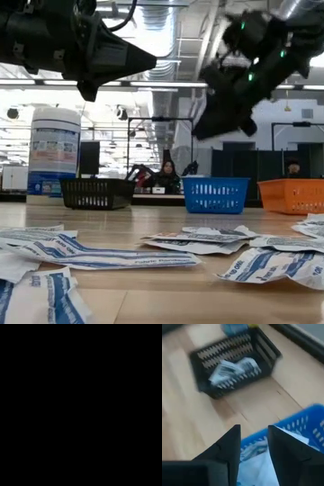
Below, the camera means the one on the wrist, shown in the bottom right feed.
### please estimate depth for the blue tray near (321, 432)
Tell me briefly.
Somewhere near 201 millimeters.

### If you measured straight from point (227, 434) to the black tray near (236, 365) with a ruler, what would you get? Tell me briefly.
Roughly 253 millimeters.

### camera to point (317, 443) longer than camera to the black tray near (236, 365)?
No

